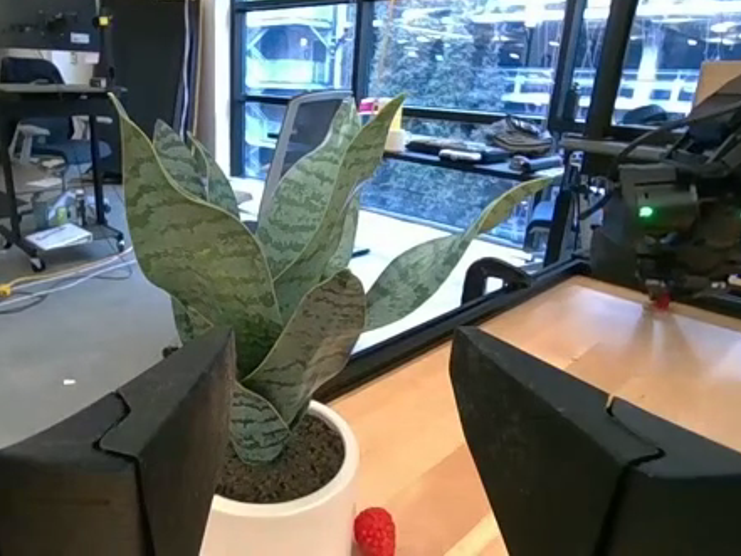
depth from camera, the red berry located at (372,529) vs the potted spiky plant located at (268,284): farther
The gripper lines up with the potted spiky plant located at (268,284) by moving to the left.
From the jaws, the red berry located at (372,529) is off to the right as seen in the photo.
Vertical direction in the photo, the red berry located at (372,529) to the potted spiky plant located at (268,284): up.
